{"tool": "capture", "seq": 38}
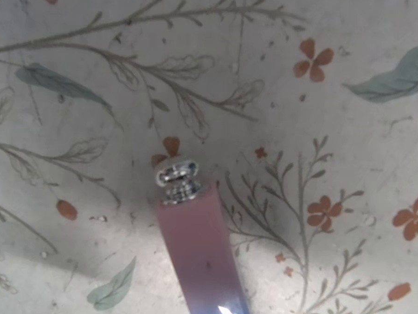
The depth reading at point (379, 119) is 109 millimeters.
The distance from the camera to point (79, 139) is 106 millimeters.
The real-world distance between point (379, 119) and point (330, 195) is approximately 29 millimeters.
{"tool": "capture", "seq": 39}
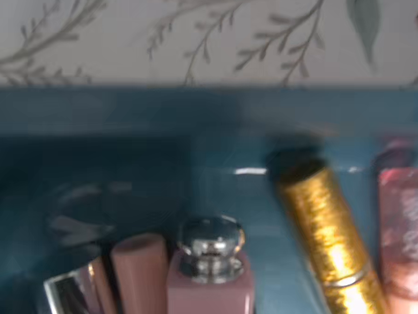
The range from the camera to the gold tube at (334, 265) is 95 millimeters.
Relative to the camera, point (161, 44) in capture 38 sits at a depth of 102 millimeters.
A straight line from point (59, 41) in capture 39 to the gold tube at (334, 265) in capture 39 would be 108 millimeters long.
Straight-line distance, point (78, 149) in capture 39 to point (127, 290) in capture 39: 43 millimeters.
